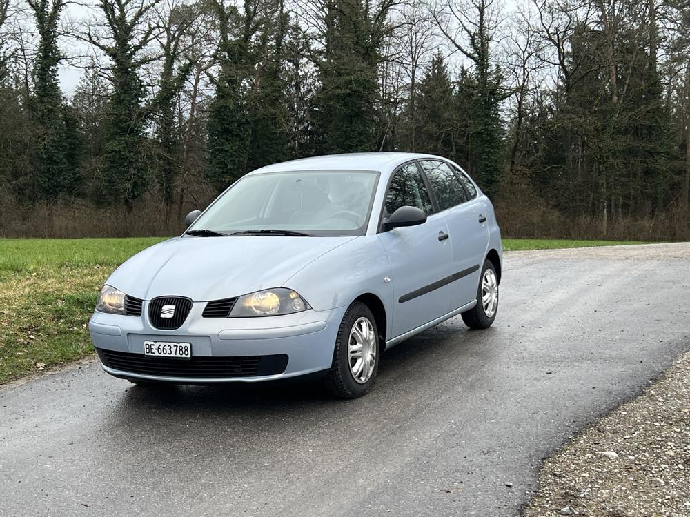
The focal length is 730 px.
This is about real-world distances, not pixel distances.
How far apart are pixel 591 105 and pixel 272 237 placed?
1739 inches

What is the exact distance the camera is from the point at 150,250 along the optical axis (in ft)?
18.7

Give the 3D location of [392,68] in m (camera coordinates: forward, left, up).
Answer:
(47.53, -3.11, 12.31)

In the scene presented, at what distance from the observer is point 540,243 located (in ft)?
83.5

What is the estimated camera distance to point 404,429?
454 centimetres

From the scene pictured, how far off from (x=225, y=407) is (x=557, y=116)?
42.0 metres

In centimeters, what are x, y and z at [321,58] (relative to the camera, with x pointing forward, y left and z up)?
(4681, 147, 1278)

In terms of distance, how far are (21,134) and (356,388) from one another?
44158 millimetres

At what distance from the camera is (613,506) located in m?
3.43

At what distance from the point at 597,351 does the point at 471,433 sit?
263 cm

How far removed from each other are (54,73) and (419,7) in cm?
2288

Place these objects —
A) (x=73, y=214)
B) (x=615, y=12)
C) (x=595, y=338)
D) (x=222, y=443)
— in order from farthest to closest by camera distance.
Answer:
(x=615, y=12)
(x=73, y=214)
(x=595, y=338)
(x=222, y=443)

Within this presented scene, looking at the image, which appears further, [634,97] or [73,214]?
[634,97]

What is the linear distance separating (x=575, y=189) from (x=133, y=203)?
28027mm

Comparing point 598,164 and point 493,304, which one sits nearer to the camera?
point 493,304

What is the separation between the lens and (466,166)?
49.7 meters

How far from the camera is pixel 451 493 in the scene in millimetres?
3586

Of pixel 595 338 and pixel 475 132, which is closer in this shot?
pixel 595 338

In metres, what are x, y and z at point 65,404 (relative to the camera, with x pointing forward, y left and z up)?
(5.31, 2.02, -1.06)

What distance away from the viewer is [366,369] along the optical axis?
17.5ft

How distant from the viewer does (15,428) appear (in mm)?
4789

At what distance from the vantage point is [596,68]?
145ft

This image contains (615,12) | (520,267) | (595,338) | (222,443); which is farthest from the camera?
(615,12)
